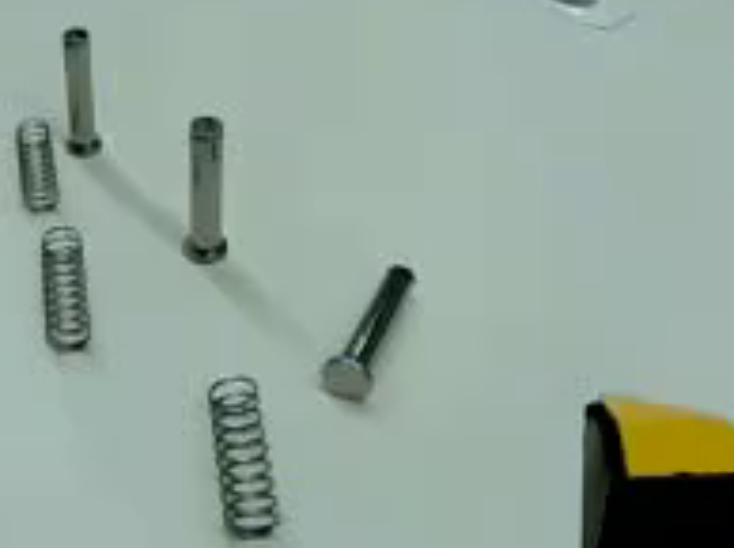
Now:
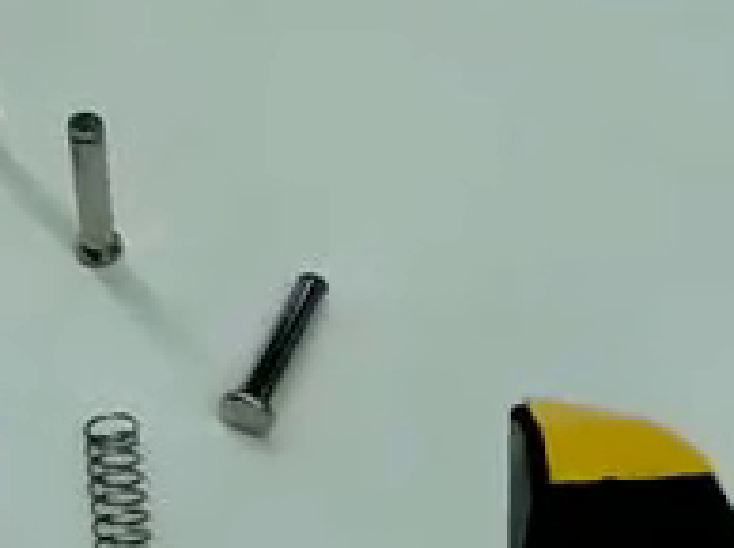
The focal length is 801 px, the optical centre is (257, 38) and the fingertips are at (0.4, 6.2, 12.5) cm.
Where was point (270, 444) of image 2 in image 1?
[370, 408]
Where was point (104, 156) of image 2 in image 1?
[219, 160]
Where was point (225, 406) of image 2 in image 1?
[329, 374]
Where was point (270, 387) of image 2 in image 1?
[369, 358]
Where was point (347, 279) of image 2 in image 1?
[429, 273]
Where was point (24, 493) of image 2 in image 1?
[147, 450]
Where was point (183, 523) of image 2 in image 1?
[297, 476]
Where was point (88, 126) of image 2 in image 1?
[209, 129]
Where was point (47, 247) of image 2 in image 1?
[156, 247]
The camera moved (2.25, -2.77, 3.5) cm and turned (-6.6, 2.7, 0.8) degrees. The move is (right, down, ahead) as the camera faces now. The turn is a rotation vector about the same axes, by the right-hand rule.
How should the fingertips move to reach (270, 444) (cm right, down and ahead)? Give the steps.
Match in image 1: (370, 408)
Lens distortion: large, but it mostly cancels out here
Corrected for the turn = (370, 408) rotated by (6.6, -2.7, -0.8) degrees = (332, 298)
Parallax in y = 298 - 444 = -146 px
Pixels from centre = 298 - 38 = 260 px
Depth = (focal length * move down - pixels from centre * move ahead) / parallax = (801 * (-2.77) - 260 * 3.5) / (-146) = (-2218.77 - 910) / (-146) = -3128.77 / (-146) = 21.4 cm
Right of the camera: about 0.4 cm
Down from the camera: about 11.9 cm
From the fingertips = (right, down, depth) - fingertips = (0.4, 11.9, 21.4) - (0.4, 6.2, 12.5) = (0.0, 5.7, 8.9) cm
Would the fingertips close on that exact spot? no
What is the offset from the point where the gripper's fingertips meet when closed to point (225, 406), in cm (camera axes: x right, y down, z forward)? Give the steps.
Match in image 1: (329, 374)
Lens distortion: large, but it mostly cancels out here
Corrected for the turn = (329, 374) rotated by (6.6, -2.7, -0.8) degrees = (293, 268)
Parallax in y = 268 - 406 = -138 px
Pixels from centre = 268 - 38 = 230 px
Depth = (focal length * move down - pixels from centre * move ahead) / parallax = (801 * (-2.77) - 230 * 3.5) / (-138) = (-2218.77 - 805) / (-138) = -3023.77 / (-138) = 21.9 cm
Right of the camera: about -1.0 cm
Down from the camera: about 10.9 cm
From the fingertips = (right, down, depth) - fingertips = (-1.0, 10.9, 21.9) - (0.4, 6.2, 12.5) = (-1.4, 4.7, 9.4) cm
Would the fingertips close on that exact spot? no
